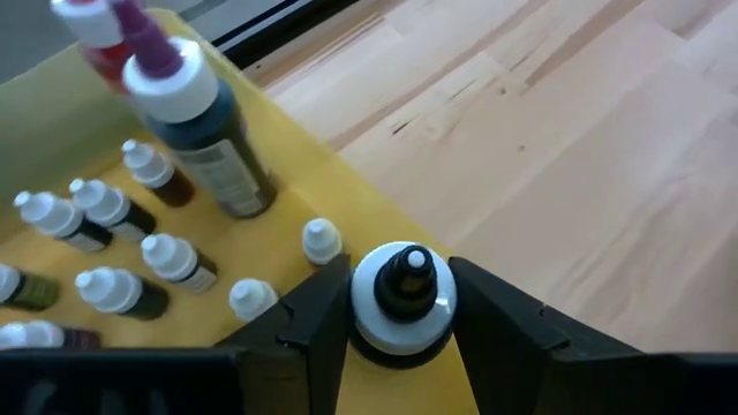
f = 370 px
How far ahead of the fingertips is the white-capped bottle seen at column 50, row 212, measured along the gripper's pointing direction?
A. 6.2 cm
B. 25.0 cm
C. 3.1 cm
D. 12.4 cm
A. 6.2 cm
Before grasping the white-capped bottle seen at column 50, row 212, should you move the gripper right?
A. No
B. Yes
A. No
